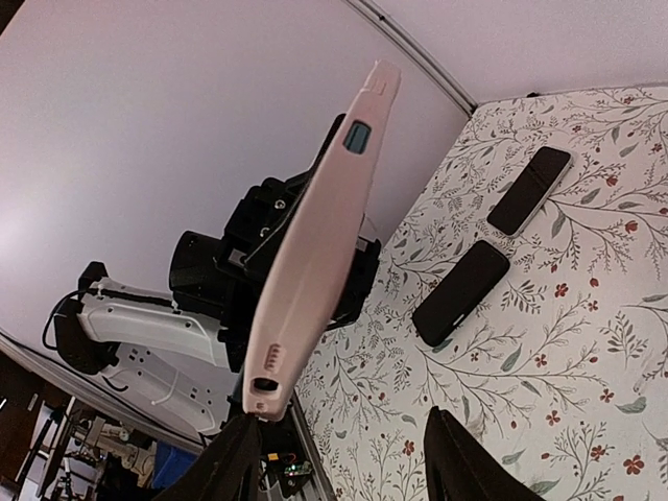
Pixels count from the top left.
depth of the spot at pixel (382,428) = 42.2 centimeters
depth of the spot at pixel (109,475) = 243.6 centimeters
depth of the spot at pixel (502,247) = 43.3 centimeters
